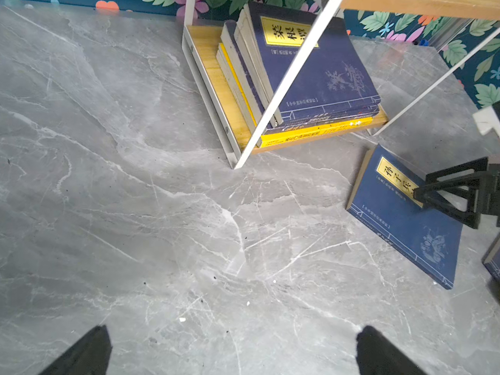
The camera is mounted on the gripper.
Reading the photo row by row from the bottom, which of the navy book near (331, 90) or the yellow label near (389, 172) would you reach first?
the yellow label
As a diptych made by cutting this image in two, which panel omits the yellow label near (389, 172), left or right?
left
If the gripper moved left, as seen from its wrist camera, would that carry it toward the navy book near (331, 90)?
no
